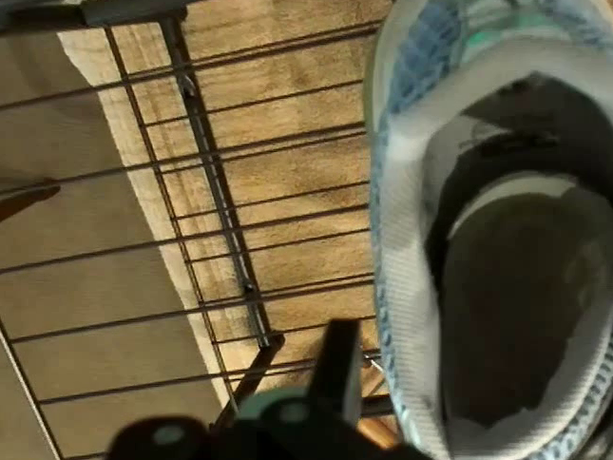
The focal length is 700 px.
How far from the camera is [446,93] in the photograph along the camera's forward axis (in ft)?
0.473

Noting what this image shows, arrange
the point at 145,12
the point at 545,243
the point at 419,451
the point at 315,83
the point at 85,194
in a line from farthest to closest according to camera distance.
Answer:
1. the point at 85,194
2. the point at 315,83
3. the point at 145,12
4. the point at 545,243
5. the point at 419,451

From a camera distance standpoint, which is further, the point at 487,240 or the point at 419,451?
the point at 487,240

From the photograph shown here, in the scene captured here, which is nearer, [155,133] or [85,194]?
[155,133]

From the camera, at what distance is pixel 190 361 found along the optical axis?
154.0cm

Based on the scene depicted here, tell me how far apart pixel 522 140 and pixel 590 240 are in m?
0.038

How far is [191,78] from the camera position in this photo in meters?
0.563

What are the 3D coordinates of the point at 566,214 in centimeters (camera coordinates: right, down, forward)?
(7.6, -0.5, 19.6)

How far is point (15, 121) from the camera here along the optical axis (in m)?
1.455

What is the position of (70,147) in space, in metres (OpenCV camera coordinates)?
(-0.446, -0.156, 1.446)

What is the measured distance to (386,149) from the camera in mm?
155

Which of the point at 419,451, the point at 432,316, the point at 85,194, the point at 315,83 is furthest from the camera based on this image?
the point at 85,194

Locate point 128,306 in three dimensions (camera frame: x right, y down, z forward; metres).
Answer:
(-0.365, 0.162, 1.528)

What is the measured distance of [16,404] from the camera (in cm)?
168.6

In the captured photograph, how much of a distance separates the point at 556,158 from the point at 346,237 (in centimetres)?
38.1

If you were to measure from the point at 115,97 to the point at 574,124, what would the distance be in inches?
18.09

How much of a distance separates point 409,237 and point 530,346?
0.048 metres

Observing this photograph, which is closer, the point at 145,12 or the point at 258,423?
the point at 258,423

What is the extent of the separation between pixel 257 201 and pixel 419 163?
428 millimetres

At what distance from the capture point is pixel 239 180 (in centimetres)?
58.4

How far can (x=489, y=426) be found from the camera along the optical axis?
0.161 m

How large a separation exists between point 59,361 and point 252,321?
1136 mm

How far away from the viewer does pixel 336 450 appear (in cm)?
10.1
